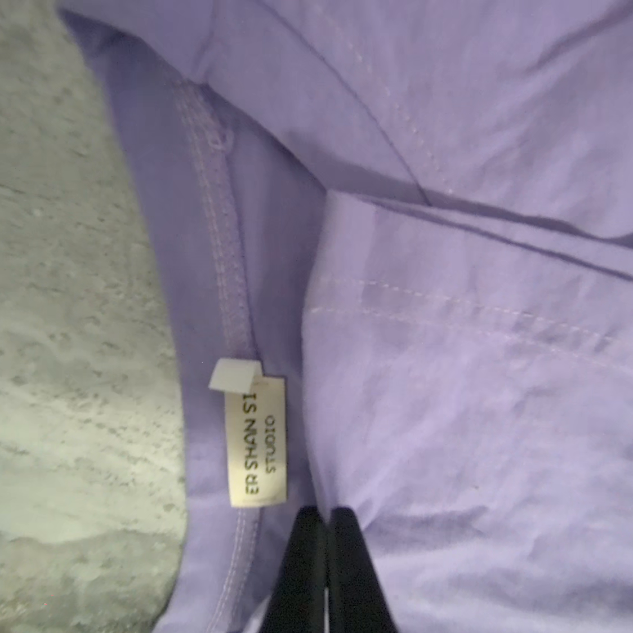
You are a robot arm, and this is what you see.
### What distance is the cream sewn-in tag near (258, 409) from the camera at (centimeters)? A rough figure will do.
Around 11 cm.

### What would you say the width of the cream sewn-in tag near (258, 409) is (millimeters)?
Around 17 mm.

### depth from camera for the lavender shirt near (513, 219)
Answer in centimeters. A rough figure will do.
Around 9 cm.

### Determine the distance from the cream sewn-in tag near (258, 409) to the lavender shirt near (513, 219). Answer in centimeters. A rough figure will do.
Around 8 cm.

